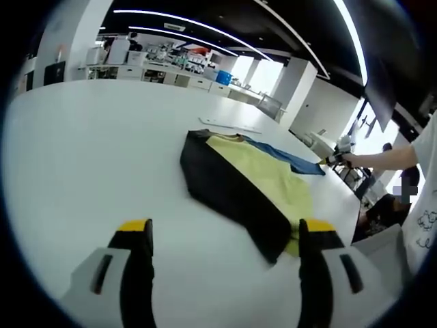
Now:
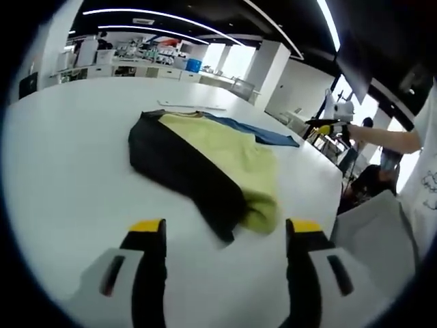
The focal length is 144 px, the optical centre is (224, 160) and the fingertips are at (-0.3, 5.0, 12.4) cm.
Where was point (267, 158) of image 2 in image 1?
[302, 189]
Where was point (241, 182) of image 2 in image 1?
[284, 211]
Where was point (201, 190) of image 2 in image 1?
[251, 219]
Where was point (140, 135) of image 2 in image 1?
[191, 157]
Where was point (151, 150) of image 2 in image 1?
[202, 174]
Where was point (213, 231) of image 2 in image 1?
[262, 256]
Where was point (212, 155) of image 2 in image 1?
[258, 183]
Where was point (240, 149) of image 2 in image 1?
[280, 178]
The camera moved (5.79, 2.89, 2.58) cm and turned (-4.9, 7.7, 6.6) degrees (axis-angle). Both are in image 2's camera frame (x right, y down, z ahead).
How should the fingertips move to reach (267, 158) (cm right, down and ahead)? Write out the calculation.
In image 1: (302, 189)
Lens distortion: too large to triangulate
Depth ~ 34.2 cm
Right of the camera ~ 10.5 cm
Down from the camera ~ -0.3 cm
From the fingertips = (right, down, depth) - fingertips = (10.5, -0.3, 34.2) - (-0.3, 5.0, 12.4) = (10.8, -5.3, 21.8) cm
Would the fingertips close on that exact spot? no
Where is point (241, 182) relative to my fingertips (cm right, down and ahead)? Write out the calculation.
In image 1: (284, 211)
Lens distortion: too large to triangulate
Depth ~ 18.4 cm
Right of the camera = (x - centre x) * depth / focal length = (241 - 224) * 18.4 / 144 = 2.2 cm
Down from the camera = (y - centre y) * depth / focal length = (182 - 160) * 18.4 / 144 = 2.8 cm
From the fingertips = (right, down, depth) - fingertips = (2.2, 2.8, 18.4) - (-0.3, 5.0, 12.4) = (2.5, -2.2, 6.0) cm
Would the fingertips close on that exact spot? no
